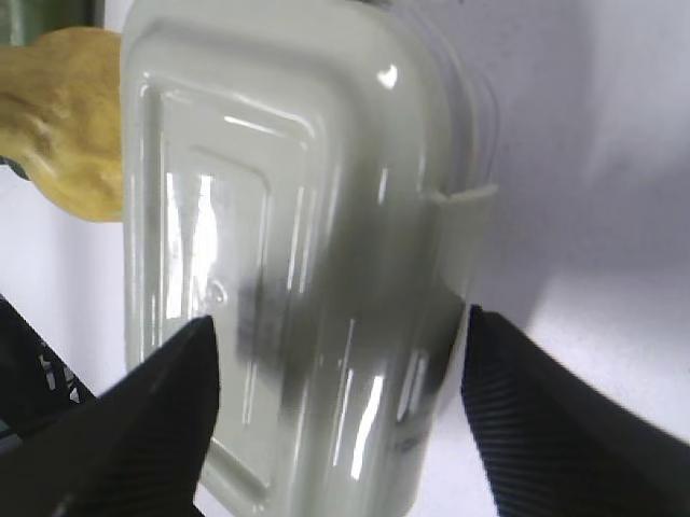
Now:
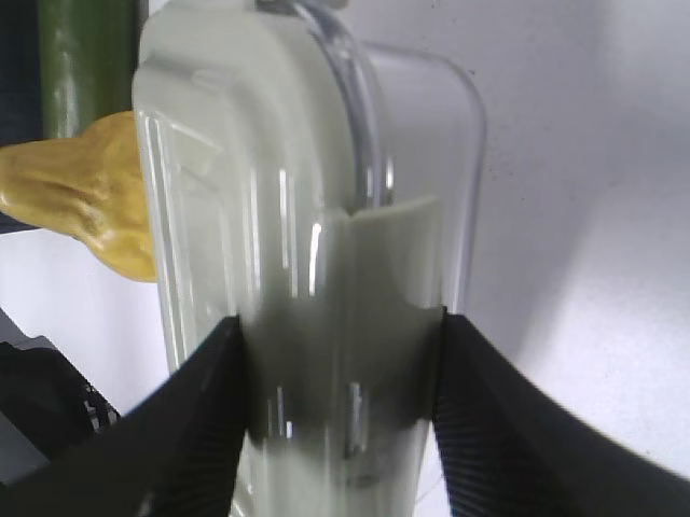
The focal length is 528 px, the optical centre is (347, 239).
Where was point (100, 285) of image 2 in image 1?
[52, 226]
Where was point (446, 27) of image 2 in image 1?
out of view
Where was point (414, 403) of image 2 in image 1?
moved
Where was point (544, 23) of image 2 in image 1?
out of view
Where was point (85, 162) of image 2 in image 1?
[42, 73]
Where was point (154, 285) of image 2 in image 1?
[113, 228]
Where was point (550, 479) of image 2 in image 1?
on the gripper
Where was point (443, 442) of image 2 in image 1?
on the gripper
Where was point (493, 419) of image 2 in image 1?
on the gripper
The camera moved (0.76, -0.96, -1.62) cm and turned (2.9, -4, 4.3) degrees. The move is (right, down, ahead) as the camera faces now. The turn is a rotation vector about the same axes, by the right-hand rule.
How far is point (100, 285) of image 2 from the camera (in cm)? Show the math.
In image 1: (52, 226)
Lens distortion: small
With the camera's turn undone = (52, 226) rotated by (-2.9, 4, -4.3) degrees = (99, 273)
Shift in y = 273 - 285 = -12 px
Pixels from centre = 273 - 239 = 34 px
Depth = (focal length · move down - pixels from centre · move ahead) / shift = (528 · (-0.96) - 34 · (-1.62)) / (-12) = (-506.88 - (-55.08)) / (-12) = -451.8 / (-12) = 37.6 cm
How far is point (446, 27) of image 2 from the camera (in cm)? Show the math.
In image 1: out of view, so can't triangulate
Estimated depth ≈ 15.3 cm
